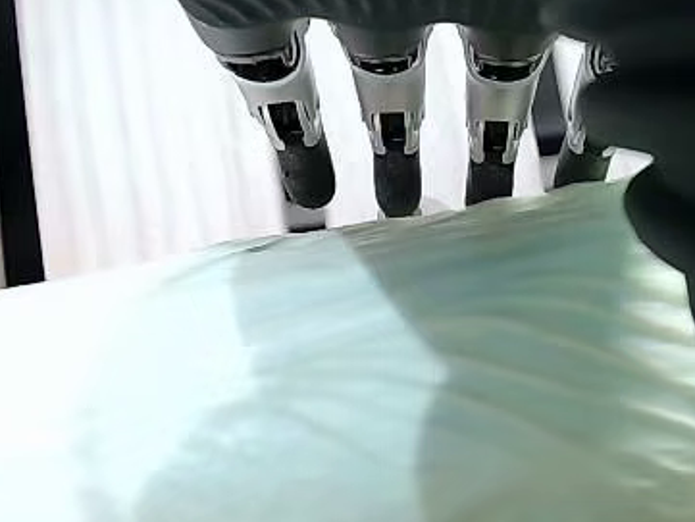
Need depth of pixel (258,374) from the camera. Measure in centimeters. No need to be exact. Tell me briefly. -> The distance between the lens and pixel (258,374) is 10 cm.
Tell which is farther away: pixel (663,241) or pixel (501,257). Answer in a sentence. -> In terms of distance to the camera, between pixel (663,241) and pixel (501,257) the larger belongs to pixel (501,257).
Of the two, pixel (257,89) and pixel (470,378), which one is farther back? Answer in a sentence. -> Of pixel (257,89) and pixel (470,378), the one farther from the camera is pixel (257,89).
What distance separates pixel (480,343) from the camera? Measure in centimeters. No need to be exact. Answer in a sentence. -> By my estimate, pixel (480,343) is 9 cm from the camera.
What's the spatial distance between pixel (258,374) and pixel (439,264)? Measure in centimeters. No need to be exact. Tell me briefly. -> The 3D distance between pixel (258,374) and pixel (439,264) comes to 4 cm.
Please report the distance between the lens and pixel (439,264). Measure in centimeters. No need to be exact. Tell me briefly. -> Pixel (439,264) lies at roughly 11 cm from the camera.
